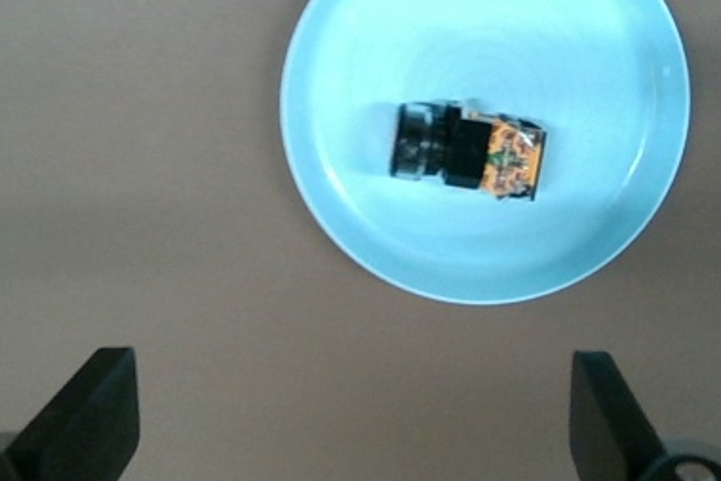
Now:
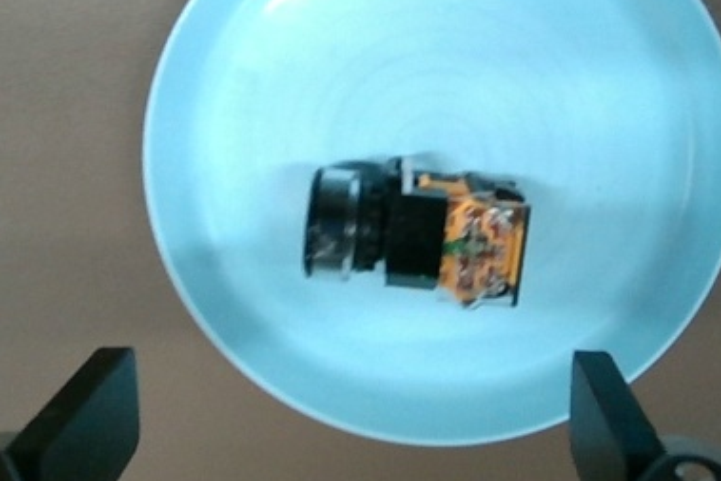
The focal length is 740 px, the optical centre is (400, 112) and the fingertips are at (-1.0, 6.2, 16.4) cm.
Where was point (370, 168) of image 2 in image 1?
[434, 106]
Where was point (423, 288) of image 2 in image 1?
[470, 186]
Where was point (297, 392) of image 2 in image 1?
[380, 264]
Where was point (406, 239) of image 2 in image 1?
[462, 149]
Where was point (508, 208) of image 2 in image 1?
[531, 133]
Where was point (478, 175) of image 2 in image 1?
[508, 116]
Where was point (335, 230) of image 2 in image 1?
[415, 143]
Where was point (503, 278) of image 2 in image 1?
[525, 181]
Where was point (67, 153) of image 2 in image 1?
[220, 89]
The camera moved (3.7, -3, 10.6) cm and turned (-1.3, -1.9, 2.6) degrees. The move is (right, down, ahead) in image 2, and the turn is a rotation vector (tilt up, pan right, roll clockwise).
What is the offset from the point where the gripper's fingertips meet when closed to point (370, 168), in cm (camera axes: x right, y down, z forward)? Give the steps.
Same point in image 1: (434, 106)
Lens distortion: small
Corrected for the turn = (434, 106) rotated by (1.3, 1.9, -2.6) degrees = (458, 87)
Parallax in x = 458 - 370 = 88 px
Pixels from centre = 458 - 400 = 58 px
Depth = (focal length * move right - pixels from centre * move ahead) / parallax = (740 * 3.7 - 58 * 10.6) / 88 = (2738 - 614.8) / 88 = 2123.2 / 88 = 24.1 cm
Right of the camera = (x - centre x) * depth / focal length = (370 - 400) * 24.1 / 740 = -1.0 cm
Down from the camera = (y - centre y) * depth / focal length = (168 - 112) * 24.1 / 740 = 1.8 cm
From the fingertips = (right, down, depth) - fingertips = (-1.0, 1.8, 24.1) - (-1.0, 6.2, 16.4) = (0.0, -4.4, 7.7) cm
Between the fingers? no
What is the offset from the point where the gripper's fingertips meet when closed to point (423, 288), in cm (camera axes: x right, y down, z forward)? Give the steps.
Same point in image 1: (470, 186)
Lens distortion: small
Corrected for the turn = (470, 186) rotated by (1.3, 1.9, -2.6) degrees = (498, 166)
Parallax in y = 166 - 288 = -122 px
Pixels from centre = 166 - 112 = 54 px
Depth = (focal length * move down - pixels from centre * move ahead) / parallax = (740 * (-3) - 54 * 10.6) / (-122) = (-2220 - 572.4) / (-122) = -2792.4 / (-122) = 22.9 cm
Right of the camera = (x - centre x) * depth / focal length = (423 - 400) * 22.9 / 740 = 0.7 cm
Down from the camera = (y - centre y) * depth / focal length = (288 - 112) * 22.9 / 740 = 5.4 cm
From the fingertips = (right, down, depth) - fingertips = (0.7, 5.4, 22.9) - (-1.0, 6.2, 16.4) = (1.7, -0.8, 6.5) cm
Between the fingers? no
